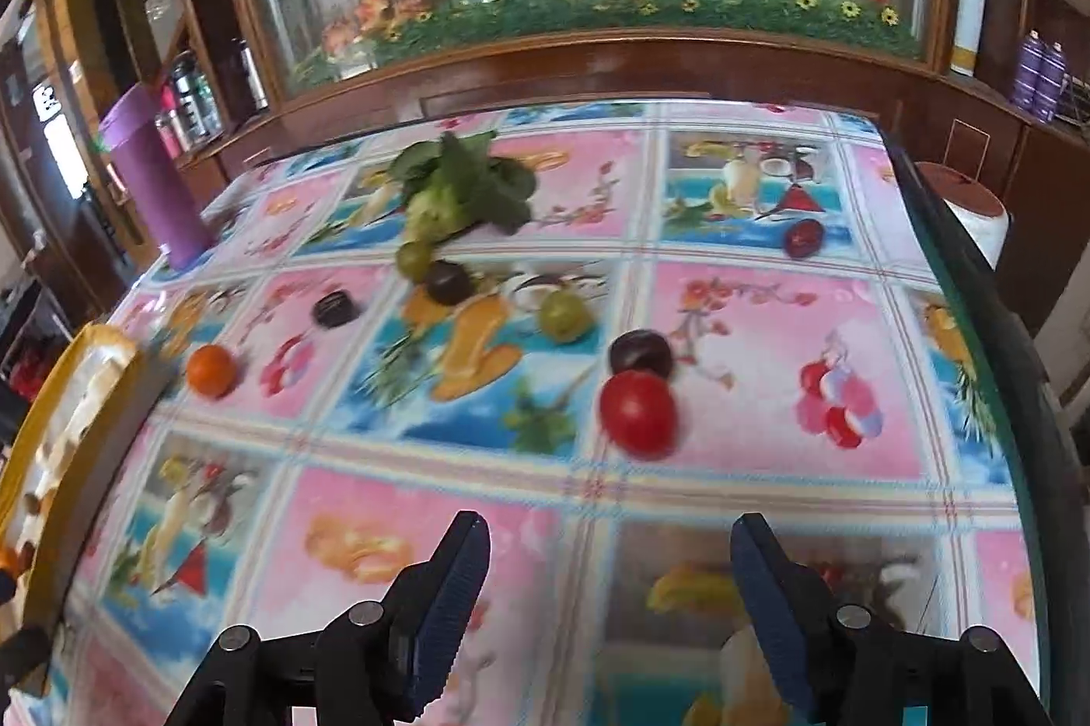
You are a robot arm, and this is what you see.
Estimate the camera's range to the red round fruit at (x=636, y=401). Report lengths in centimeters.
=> 16.7 cm
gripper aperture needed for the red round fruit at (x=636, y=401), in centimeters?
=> 2.8 cm
